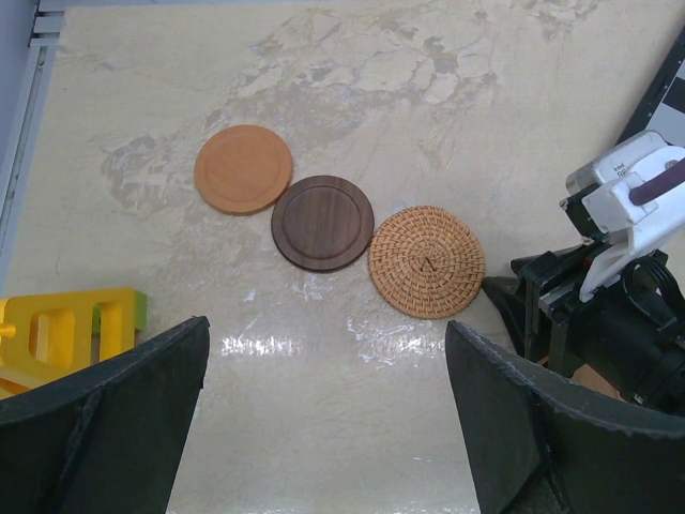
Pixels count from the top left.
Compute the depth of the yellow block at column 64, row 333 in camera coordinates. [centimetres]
approximately 25.0 centimeters
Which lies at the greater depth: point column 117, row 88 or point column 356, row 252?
point column 117, row 88
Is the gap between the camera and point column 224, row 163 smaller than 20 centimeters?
no
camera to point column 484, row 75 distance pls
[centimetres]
approximately 41.5 centimeters
